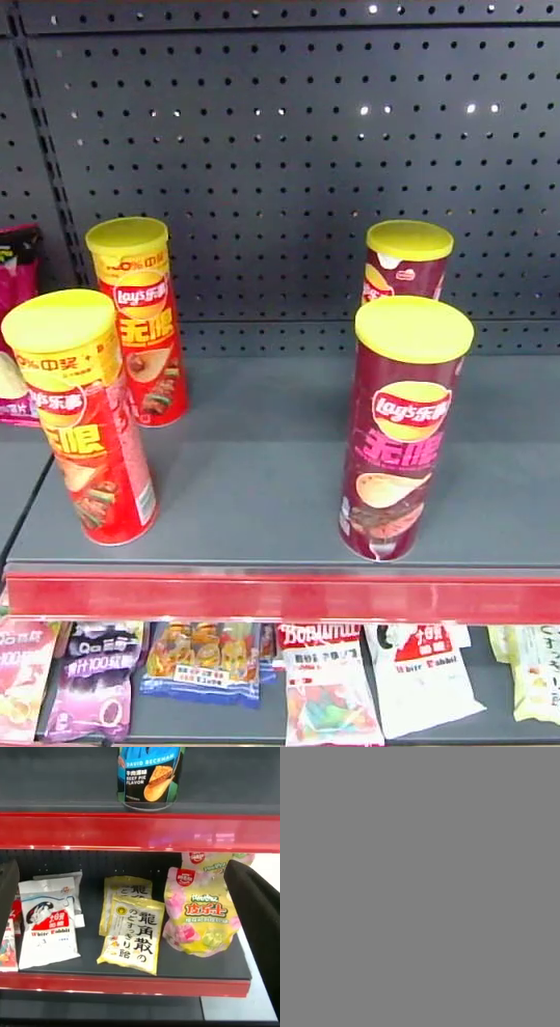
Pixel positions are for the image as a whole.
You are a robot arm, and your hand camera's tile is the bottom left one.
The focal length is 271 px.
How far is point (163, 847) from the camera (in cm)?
29.8
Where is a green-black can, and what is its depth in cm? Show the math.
Position in the image: (149, 767)
Endpoints: (117, 769), (178, 771)
Size in the image = sqrt((178 - 117)^2 + (771 - 769)^2) = 61 px
Actual size ≈ 6.0 cm
Distance from the camera = focal length * actual size / size in the image = 271 * 6.0 / 61 = 26.7 cm
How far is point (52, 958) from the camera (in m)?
0.605
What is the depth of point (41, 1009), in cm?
91.2
